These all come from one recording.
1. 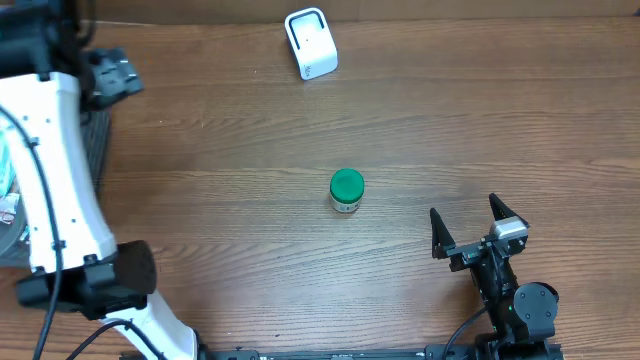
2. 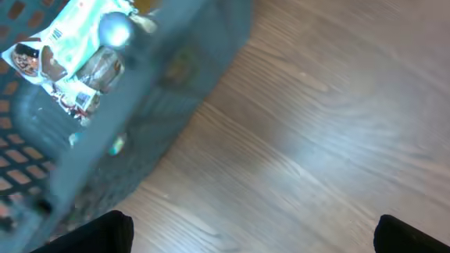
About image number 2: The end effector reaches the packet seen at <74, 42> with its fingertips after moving 224 mm left, 39 mm up and 268 mm forward.
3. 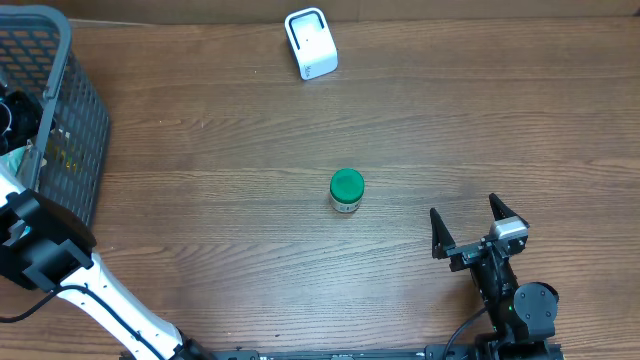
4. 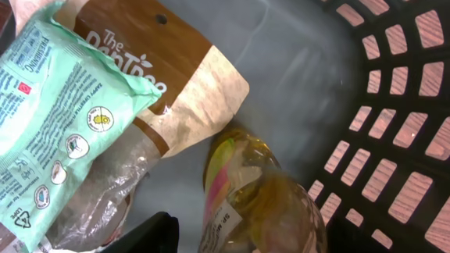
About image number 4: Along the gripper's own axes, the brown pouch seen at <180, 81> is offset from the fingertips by 42 mm left, 34 mm up and 83 mm forward.
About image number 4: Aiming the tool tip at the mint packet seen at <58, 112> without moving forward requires 99 mm left and 26 mm up.
